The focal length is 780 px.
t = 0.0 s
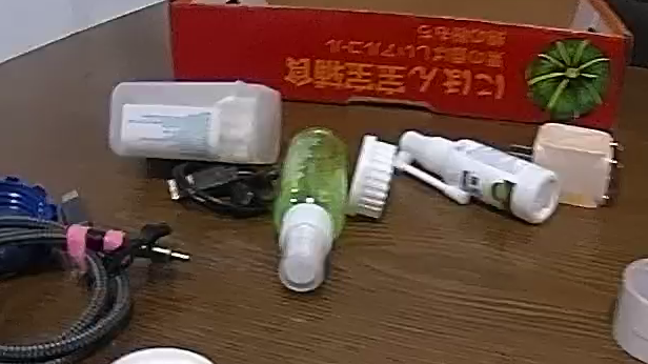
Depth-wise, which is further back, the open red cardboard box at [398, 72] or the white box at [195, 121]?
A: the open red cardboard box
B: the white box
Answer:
A
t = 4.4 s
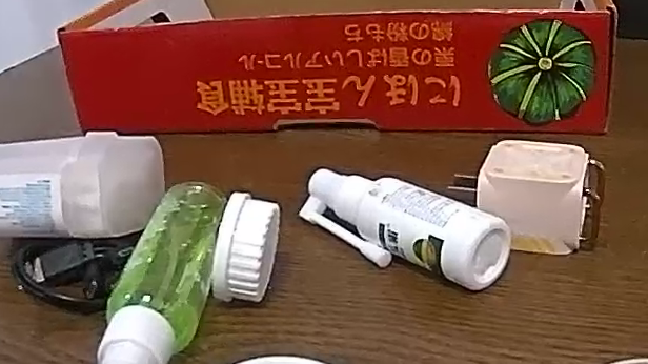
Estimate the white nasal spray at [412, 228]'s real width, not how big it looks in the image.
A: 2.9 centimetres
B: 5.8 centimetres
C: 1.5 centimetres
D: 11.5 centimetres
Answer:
A
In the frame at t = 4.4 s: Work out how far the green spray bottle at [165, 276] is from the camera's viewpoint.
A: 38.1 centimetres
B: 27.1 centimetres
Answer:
B
